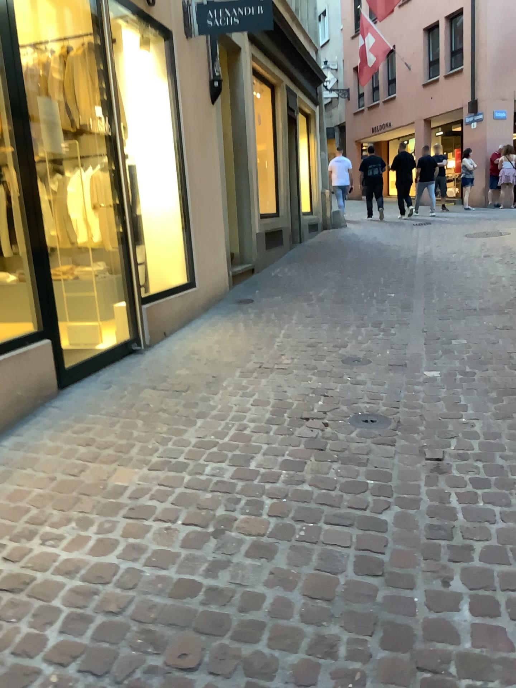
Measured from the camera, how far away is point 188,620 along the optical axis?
61.9 inches

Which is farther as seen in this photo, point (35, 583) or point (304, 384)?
point (304, 384)

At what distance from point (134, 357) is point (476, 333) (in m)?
2.37

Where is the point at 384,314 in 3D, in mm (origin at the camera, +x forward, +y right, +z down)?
(4785, 1062, -183)

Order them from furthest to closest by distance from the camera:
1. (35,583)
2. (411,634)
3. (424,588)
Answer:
(35,583) → (424,588) → (411,634)

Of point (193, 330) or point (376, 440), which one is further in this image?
point (193, 330)

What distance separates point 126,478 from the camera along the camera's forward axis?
232cm

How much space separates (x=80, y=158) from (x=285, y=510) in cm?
278

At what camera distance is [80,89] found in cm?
371

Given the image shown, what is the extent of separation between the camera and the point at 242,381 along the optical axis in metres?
3.36

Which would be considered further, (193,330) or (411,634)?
(193,330)

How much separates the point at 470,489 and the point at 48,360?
2.24 meters

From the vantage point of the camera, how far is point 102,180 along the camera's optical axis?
393cm

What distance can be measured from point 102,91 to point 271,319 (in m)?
2.12

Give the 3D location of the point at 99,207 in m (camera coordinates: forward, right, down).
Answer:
(3.96, -1.09, -0.89)

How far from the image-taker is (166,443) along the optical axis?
8.56 feet

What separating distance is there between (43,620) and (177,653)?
42cm

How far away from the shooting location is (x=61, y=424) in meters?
2.80

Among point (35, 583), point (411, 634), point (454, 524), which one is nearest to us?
point (411, 634)

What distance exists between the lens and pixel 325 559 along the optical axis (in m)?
1.80

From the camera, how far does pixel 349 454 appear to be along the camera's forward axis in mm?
2451

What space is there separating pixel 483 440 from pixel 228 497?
112 cm

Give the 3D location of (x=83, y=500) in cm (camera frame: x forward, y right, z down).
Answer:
(218, -66, 62)
